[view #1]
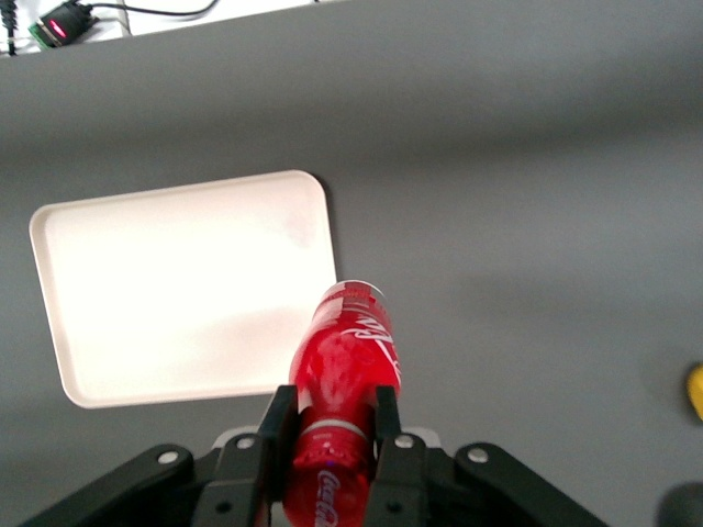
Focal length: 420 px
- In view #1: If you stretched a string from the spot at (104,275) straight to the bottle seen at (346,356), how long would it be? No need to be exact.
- 474 mm
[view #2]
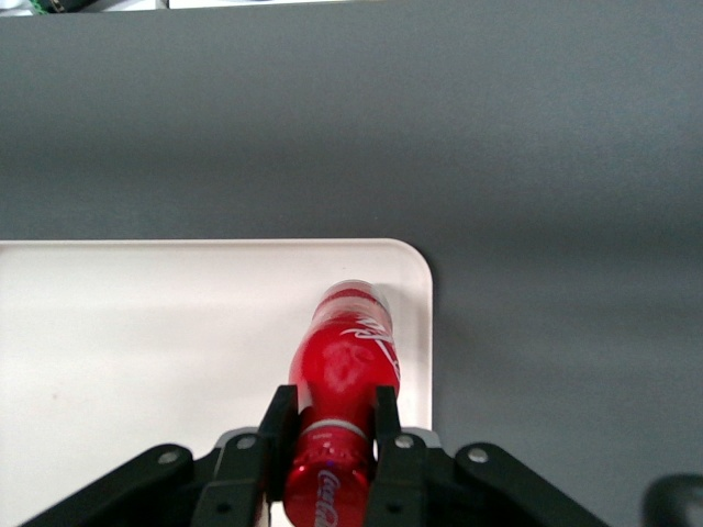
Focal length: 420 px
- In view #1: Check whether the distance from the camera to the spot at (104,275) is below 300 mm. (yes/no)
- no
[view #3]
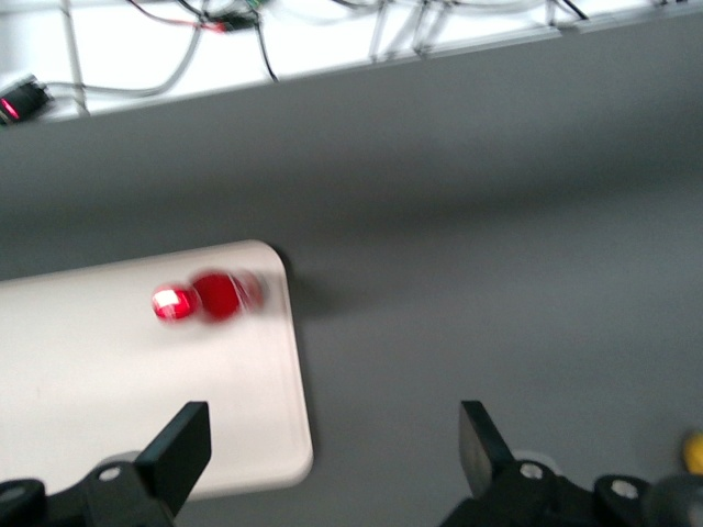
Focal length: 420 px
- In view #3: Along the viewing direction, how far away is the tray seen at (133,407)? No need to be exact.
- 484 mm
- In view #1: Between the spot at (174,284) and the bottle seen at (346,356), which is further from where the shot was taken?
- the spot at (174,284)
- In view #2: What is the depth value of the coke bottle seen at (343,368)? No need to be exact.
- 162 mm
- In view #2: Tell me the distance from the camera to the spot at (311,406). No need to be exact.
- 148 mm
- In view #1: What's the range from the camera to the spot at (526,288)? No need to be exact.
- 504 mm
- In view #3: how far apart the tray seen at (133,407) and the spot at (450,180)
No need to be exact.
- 451 mm
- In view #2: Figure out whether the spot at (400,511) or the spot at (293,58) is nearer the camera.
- the spot at (400,511)
